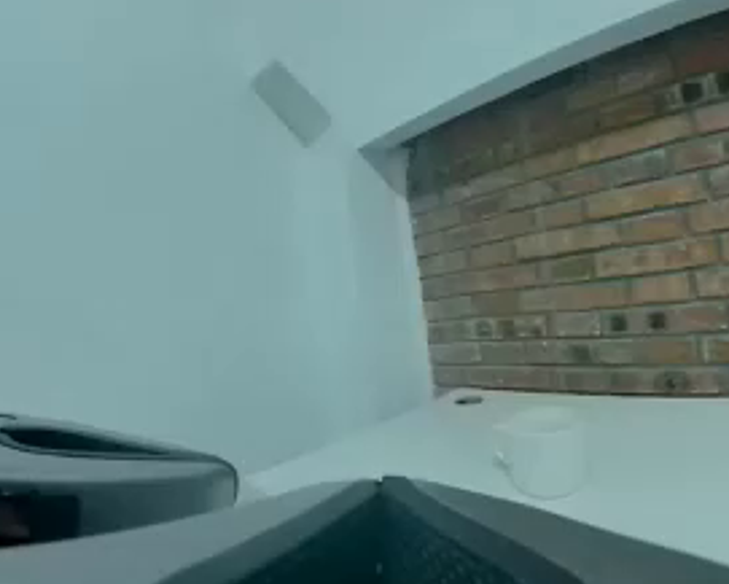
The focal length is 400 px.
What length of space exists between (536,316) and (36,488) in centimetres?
90.3

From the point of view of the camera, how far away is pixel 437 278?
1.06 metres

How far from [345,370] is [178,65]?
88.7cm

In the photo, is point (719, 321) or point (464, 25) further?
point (464, 25)

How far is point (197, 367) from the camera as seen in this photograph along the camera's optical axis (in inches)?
34.17

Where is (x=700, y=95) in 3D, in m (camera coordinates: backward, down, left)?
(-0.561, -0.361, -0.607)

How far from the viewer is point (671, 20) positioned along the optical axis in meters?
0.52

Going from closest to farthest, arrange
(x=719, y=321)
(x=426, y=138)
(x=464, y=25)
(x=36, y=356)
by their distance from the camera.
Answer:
(x=719, y=321) < (x=36, y=356) < (x=464, y=25) < (x=426, y=138)

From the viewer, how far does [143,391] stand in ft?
2.60

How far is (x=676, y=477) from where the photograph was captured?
0.39 meters

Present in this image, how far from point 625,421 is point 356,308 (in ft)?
2.10

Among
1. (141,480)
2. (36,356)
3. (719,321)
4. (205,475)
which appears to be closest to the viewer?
(141,480)

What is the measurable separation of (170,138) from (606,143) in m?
0.95

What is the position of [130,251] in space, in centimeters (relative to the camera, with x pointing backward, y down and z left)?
(-80.7, -8.6, 50.1)

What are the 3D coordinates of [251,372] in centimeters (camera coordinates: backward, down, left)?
(-94.0, 19.1, 26.8)

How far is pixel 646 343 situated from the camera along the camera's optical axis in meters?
0.68

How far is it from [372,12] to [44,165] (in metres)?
0.86

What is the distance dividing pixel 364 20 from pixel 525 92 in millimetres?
474

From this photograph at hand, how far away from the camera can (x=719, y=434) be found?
45.6cm

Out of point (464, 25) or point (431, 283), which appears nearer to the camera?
point (464, 25)

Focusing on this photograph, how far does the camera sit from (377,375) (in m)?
1.00

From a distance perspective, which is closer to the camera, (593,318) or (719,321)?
(719,321)

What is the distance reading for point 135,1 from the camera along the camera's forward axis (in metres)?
0.83
